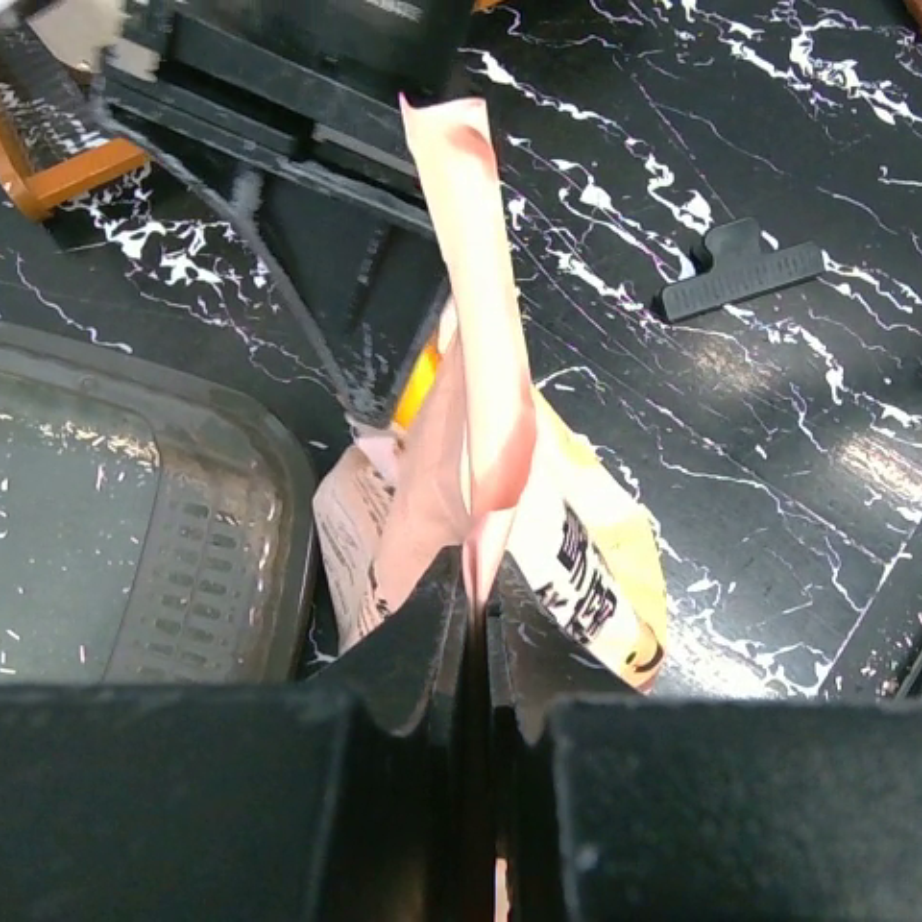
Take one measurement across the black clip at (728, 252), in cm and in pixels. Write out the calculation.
Physical span ≈ 4.3 cm
Endpoints: (720, 227), (743, 299)
Apparent span = √((743 − 720)² + (299 − 227)²) = 76 px
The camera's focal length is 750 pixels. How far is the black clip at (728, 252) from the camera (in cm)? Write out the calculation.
Depth = focal length × physical span ÷ apparent span = 750 × 4.3 ÷ 76 = 42.4 cm
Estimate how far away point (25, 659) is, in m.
0.377
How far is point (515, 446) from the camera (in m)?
0.118
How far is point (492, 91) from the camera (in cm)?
47.2
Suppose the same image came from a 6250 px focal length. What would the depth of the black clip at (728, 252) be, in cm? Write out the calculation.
Depth = focal length × physical span ÷ apparent span = 6250 × 4.3 ÷ 76 = 353.6 cm
